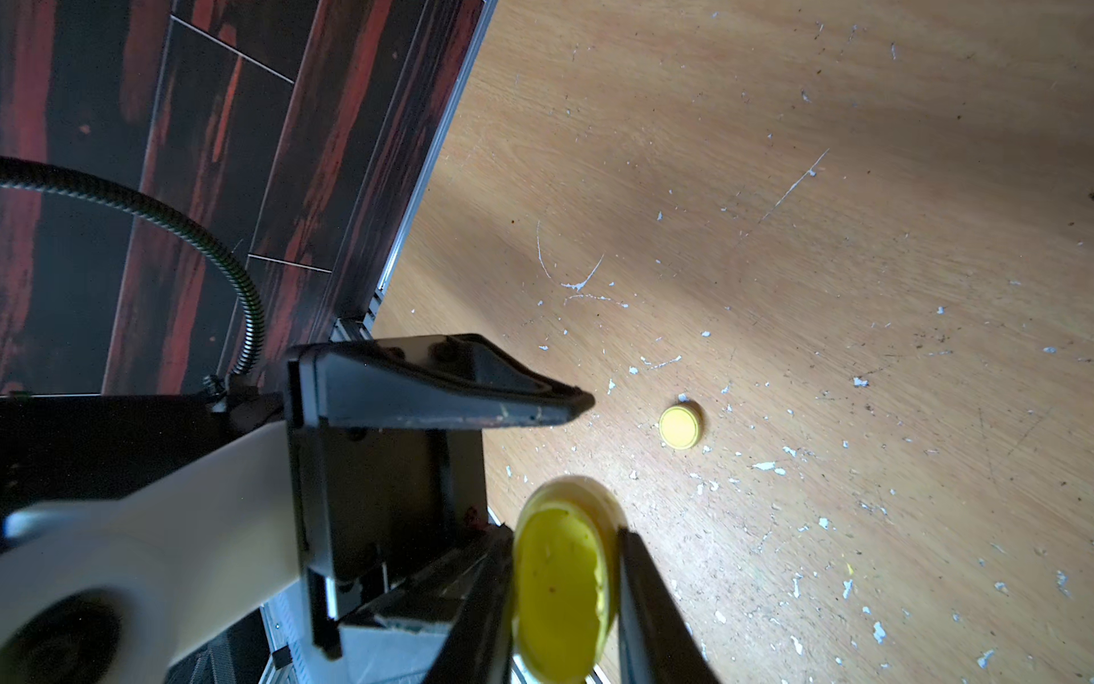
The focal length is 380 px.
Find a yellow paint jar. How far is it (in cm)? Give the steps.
Position in the image: (571, 521)
Edges: (513, 575), (618, 585)
Apparent span = sqrt((618 - 513)^2 + (585 - 575)^2) = 105 px
True span ≈ 2.2 cm
Distance from the camera = focal length * true span / apparent span = 380 * 2.2 / 105 = 8.0 cm
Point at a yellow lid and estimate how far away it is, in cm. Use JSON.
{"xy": [681, 428], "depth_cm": 30.7}
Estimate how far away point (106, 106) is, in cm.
40.1
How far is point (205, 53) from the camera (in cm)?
42.5
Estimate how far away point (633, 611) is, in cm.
7.1
